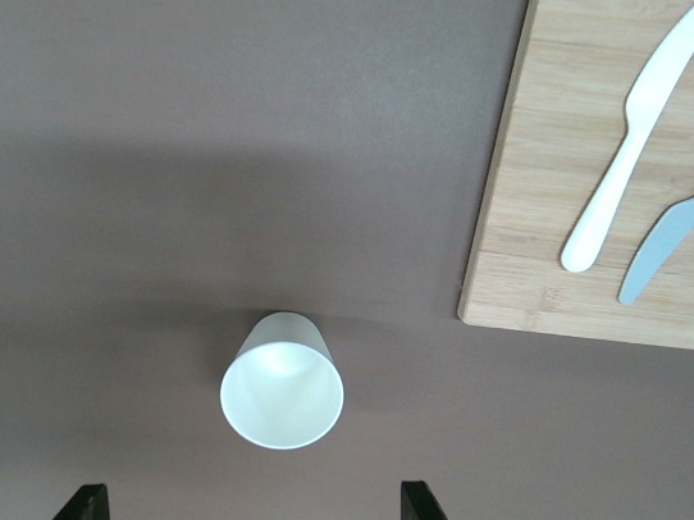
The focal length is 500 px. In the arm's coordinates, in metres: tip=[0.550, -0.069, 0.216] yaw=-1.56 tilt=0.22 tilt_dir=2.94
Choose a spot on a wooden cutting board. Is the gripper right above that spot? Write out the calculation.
Wooden cutting board: pixel (584, 51)
Spot straight below the gripper: (282, 294)
Offset right in the picture ≈ 0.188 m
Offset up in the picture ≈ 0.159 m
Picture right, in the arm's axes = (cos(yaw), sin(yaw)) = (cos(-1.56), sin(-1.56)) = (0.011, -1.000)
Picture up, in the arm's axes = (-sin(yaw), cos(yaw)) = (1.000, 0.011)
Move = offset right × picture right + offset up × picture up = 0.188 × (0.011, -1.000) + 0.159 × (1.000, 0.011) = (0.161, -0.186) m
Target = tip + move = (0.550, -0.069) + (0.161, -0.186) = (0.711, -0.255) m
Distance to move = √(0.161² + (-0.186)²) = 0.246 m
Lined up (within 0.02 m)? 0.246 ≥ 0.02, so no
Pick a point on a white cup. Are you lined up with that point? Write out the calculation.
White cup: pixel (282, 390)
Spot straight below the gripper: (282, 294)
Offset right in the picture ≈ 0.000 m
Offset up in the picture ≈ -0.069 m
Picture right, in the arm's axes = (cos(yaw), sin(yaw)) = (cos(-1.56), sin(-1.56)) = (0.011, -1.000)
Picture up, in the arm's axes = (-sin(yaw), cos(yaw)) = (1.000, 0.011)
Move = offset right × picture right + offset up × picture up = 0.000 × (0.011, -1.000) + (-0.069) × (1.000, 0.011) = (-0.069, -0.001) m
Target = tip + move = (0.550, -0.069) + (-0.069, -0.001) = (0.481, -0.070) m
Distance to move = √((-0.069)² + (-0.001)²) = 0.069 m
Lined up (within 0.02 m)? 0.069 ≥ 0.02, so no
